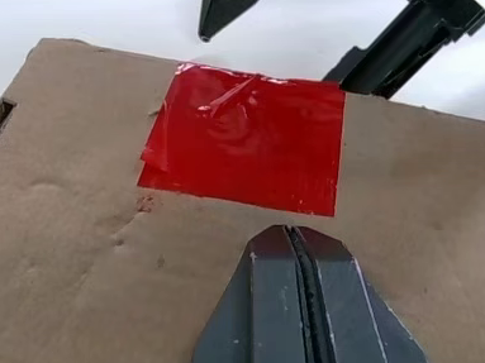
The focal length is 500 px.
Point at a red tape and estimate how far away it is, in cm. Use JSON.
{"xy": [237, 137], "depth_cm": 11.8}
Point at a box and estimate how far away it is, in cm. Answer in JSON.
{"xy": [48, 295], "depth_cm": 9.1}
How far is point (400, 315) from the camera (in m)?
0.096
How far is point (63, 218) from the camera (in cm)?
10.0
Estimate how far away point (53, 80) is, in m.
0.124
